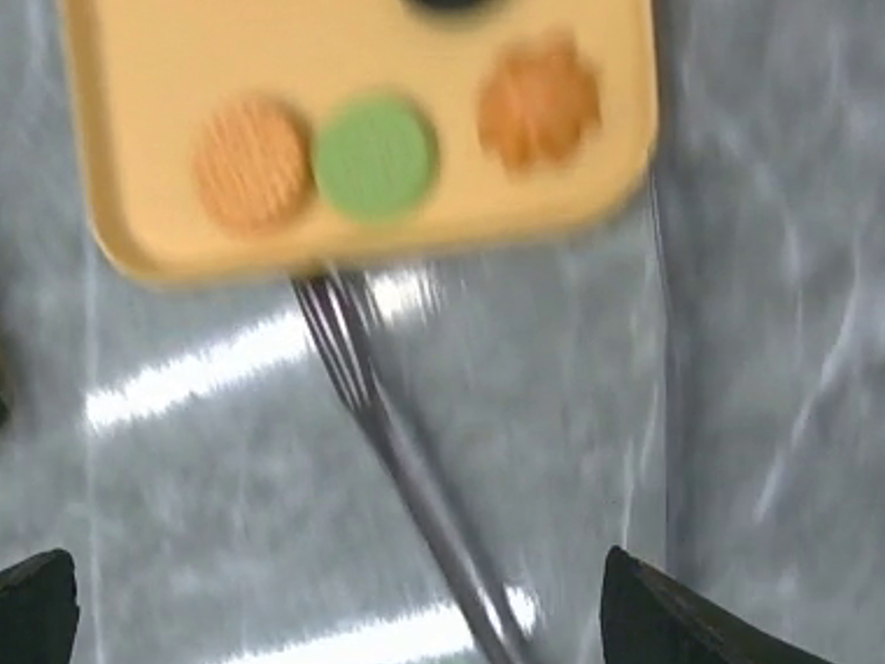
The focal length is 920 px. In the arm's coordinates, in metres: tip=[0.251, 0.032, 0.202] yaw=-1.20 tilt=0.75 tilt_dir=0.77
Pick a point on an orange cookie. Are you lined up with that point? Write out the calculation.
Orange cookie: at (250, 164)
Where the gripper would land if lowered vertically: (542, 411)
Error right in the picture ~ -0.109 m
Error up in the picture ~ 0.090 m
Picture right, in the arm's axes = (cos(yaw), sin(yaw)) = (cos(-1.20), sin(-1.20)) = (0.362, -0.932)
Picture up, in the arm's axes = (-sin(yaw), cos(yaw)) = (0.932, 0.362)
Move = error right * picture right + error up * picture up = -0.109 * (0.362, -0.932) + 0.090 * (0.932, 0.362) = (0.044, 0.134) m
Goal = tip + move = (0.251, 0.032) + (0.044, 0.134) = (0.295, 0.166) m
Length of the move = sqrt(0.044**2 + 0.134**2) = 0.141 m
Lined up (within 0.02 m)? 0.141 >= 0.02, so no
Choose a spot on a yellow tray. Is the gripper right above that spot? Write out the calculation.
Yellow tray: at (185, 12)
Where the gripper would land if lowered vertically: (542, 411)
Error right in the picture ~ -0.142 m
Error up in the picture ~ 0.148 m
Picture right, in the arm's axes = (cos(yaw), sin(yaw)) = (cos(-1.20), sin(-1.20)) = (0.362, -0.932)
Picture up, in the arm's axes = (-sin(yaw), cos(yaw)) = (0.932, 0.362)
Move = error right * picture right + error up * picture up = -0.142 * (0.362, -0.932) + 0.148 * (0.932, 0.362) = (0.087, 0.186) m
Goal = tip + move = (0.251, 0.032) + (0.087, 0.186) = (0.338, 0.218) m
Length of the move = sqrt(0.087**2 + 0.186**2) = 0.205 m
Lined up (within 0.02 m)? 0.205 >= 0.02, so no
